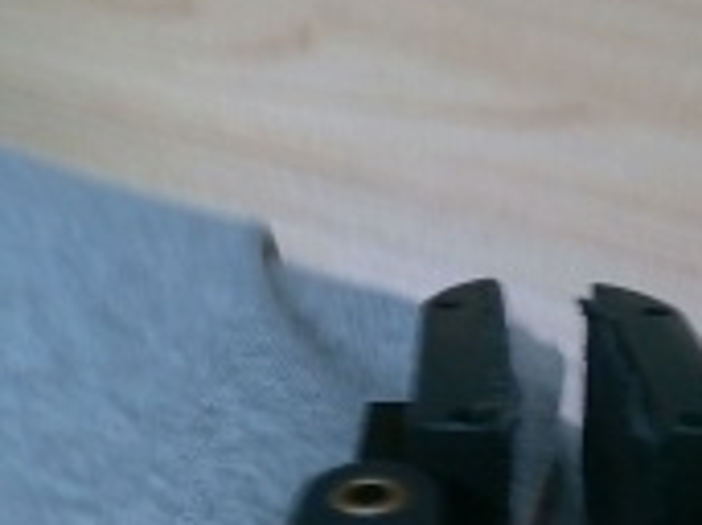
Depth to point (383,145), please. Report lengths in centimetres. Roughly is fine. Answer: 18 centimetres
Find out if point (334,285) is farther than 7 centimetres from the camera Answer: Yes
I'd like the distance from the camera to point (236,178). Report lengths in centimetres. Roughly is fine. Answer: 19 centimetres
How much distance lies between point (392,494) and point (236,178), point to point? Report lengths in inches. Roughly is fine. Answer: 5 inches
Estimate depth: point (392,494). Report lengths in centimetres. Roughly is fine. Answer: 7 centimetres
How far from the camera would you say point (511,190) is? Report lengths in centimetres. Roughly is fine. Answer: 17 centimetres
